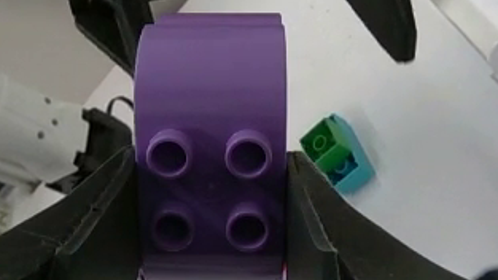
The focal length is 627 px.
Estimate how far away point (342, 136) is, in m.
0.514
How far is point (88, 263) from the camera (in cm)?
9.0
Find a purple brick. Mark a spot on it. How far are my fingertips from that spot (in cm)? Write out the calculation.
Where the fingertips would meet: at (213, 161), depth ≈ 14.9 cm
Purple brick: at (209, 150), depth ≈ 12.8 cm
Ahead = object depth - fingertip depth = 12.8 - 14.9 = -2.1 cm
Right of the fingertips ≈ 0.0 cm
Down from the fingertips ≈ -0.5 cm
Distance = sqrt(ahead^2 + right^2 + down^2) = sqrt((-2.1)^2 + 0.0^2 + (-0.5)^2) = 2.2 cm
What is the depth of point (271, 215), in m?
0.130
